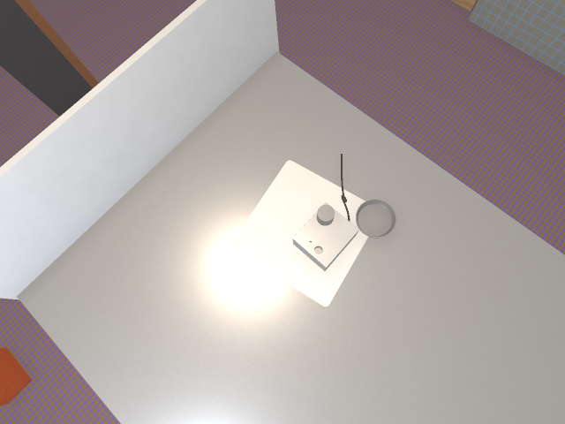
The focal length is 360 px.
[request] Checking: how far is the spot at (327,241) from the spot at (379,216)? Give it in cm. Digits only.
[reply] 19.8
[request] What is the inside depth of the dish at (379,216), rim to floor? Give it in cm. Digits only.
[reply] 2.2
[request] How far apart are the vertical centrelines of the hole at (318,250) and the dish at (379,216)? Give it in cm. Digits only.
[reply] 20.3
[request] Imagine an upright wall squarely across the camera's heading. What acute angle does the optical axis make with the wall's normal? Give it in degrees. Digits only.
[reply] 72
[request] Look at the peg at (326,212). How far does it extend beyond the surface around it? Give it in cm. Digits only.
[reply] 4.7
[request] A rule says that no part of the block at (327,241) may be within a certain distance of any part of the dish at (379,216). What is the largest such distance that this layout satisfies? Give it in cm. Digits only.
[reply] 1.5
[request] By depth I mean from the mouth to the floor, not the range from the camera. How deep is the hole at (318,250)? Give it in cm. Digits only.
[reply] 2.2
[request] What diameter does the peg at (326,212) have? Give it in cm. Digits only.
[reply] 4.8
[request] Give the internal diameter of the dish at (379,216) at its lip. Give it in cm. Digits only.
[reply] 11.4
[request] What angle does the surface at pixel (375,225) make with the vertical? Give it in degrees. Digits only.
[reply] 90
